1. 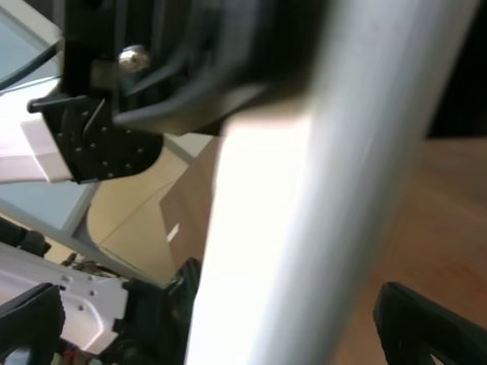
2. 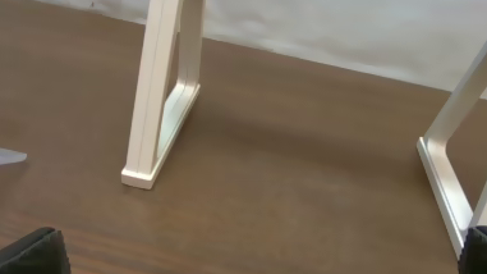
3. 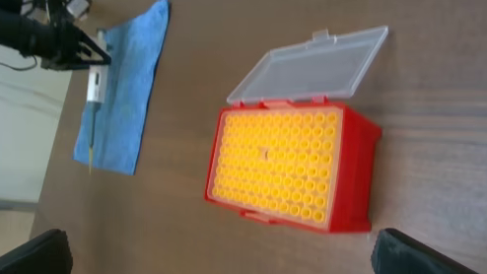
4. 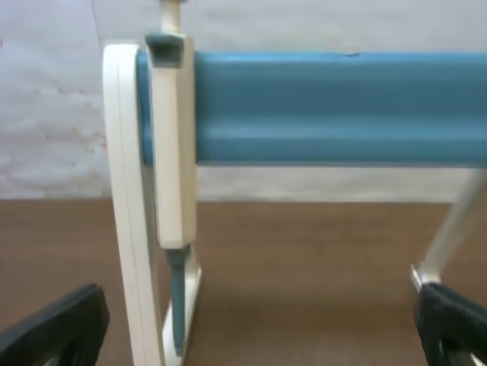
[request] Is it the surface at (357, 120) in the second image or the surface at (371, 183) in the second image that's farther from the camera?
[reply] the surface at (357, 120) in the second image
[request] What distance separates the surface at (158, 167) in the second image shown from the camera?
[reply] approximately 354 millimeters
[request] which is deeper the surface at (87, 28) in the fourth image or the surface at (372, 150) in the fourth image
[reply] the surface at (87, 28) in the fourth image
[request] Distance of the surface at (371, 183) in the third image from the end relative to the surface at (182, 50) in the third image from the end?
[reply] approximately 228 millimeters
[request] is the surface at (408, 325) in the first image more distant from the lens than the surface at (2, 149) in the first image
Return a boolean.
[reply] false
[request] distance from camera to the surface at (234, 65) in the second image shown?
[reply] approximately 554 millimeters
